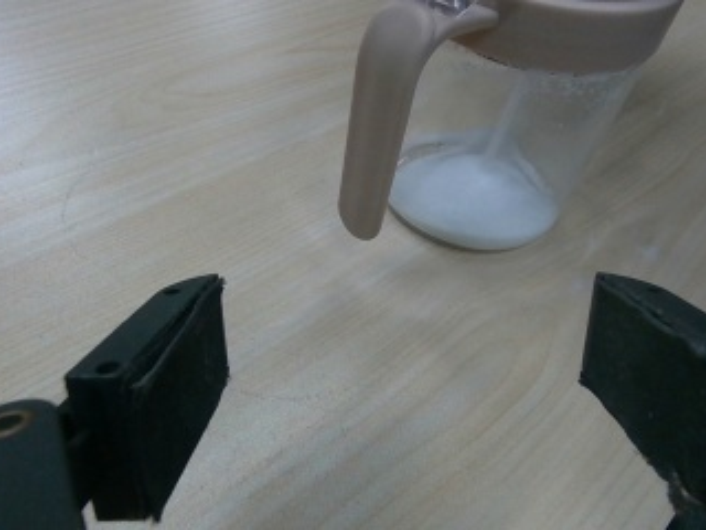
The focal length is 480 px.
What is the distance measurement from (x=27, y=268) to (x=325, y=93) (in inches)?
6.21

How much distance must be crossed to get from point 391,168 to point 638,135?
18.8 cm

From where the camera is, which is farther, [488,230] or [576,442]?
[488,230]

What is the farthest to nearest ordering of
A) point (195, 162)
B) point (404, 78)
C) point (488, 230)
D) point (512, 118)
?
1. point (195, 162)
2. point (488, 230)
3. point (512, 118)
4. point (404, 78)

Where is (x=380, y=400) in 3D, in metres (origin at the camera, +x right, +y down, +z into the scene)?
(0.009, 0.041, 0.146)

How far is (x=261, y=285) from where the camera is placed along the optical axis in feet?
0.558

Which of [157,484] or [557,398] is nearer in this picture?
[157,484]

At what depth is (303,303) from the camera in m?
0.167

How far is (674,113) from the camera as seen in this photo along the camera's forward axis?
0.267 metres

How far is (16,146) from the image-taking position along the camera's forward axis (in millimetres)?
206

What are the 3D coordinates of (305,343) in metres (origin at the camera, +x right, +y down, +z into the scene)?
(-0.015, 0.025, 0.157)

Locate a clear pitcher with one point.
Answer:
(501, 144)

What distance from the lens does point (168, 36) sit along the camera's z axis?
0.276m

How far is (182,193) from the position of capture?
19.6cm

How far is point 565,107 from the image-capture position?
0.139 metres

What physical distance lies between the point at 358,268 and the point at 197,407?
0.102 m

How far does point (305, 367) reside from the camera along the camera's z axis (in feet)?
0.497

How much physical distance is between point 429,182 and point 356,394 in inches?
3.07
